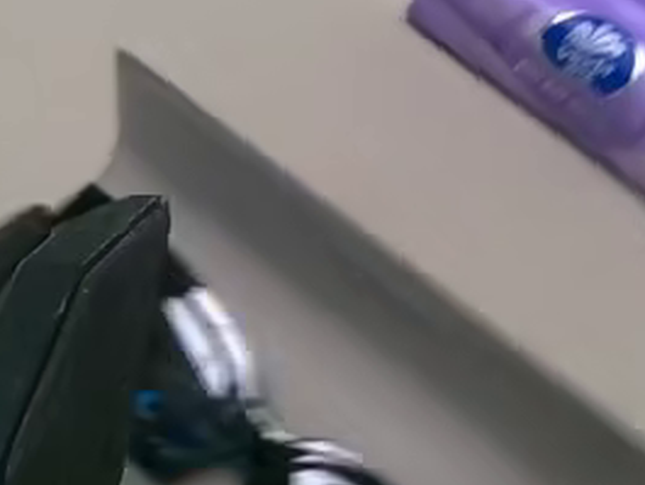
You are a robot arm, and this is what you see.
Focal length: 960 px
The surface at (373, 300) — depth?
~23.0 cm.
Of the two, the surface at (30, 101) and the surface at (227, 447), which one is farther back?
The surface at (30, 101).
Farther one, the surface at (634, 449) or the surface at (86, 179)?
The surface at (86, 179).
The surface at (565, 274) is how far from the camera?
~28.1 cm.
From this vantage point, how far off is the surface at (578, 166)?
~30.3 cm.
